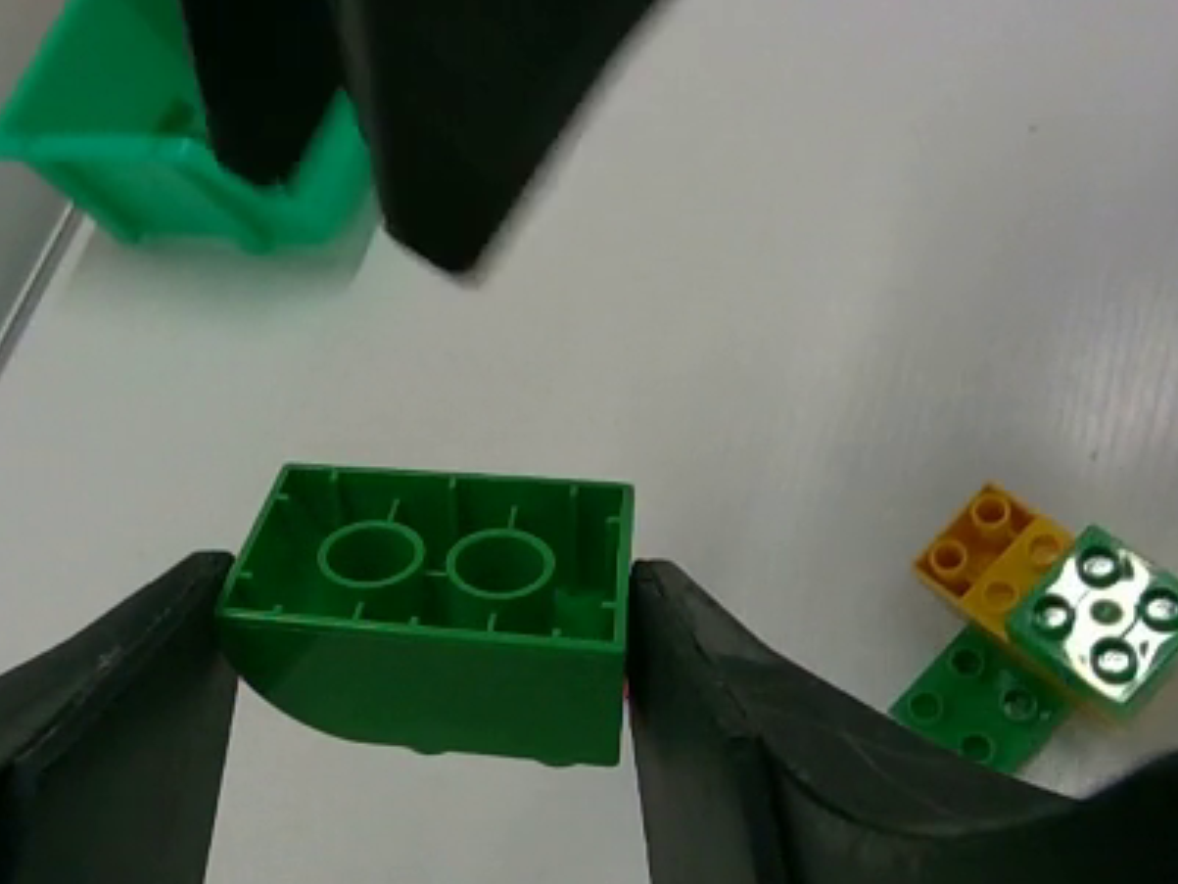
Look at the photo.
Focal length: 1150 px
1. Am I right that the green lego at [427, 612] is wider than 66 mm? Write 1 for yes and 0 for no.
0
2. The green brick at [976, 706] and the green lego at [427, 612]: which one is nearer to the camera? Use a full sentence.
Of the green brick at [976, 706] and the green lego at [427, 612], the shallower in depth is the green lego.
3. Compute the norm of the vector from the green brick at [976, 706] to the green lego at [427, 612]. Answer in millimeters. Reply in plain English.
Straight-line distance, the green brick at [976, 706] to the green lego at [427, 612]: 212 mm.
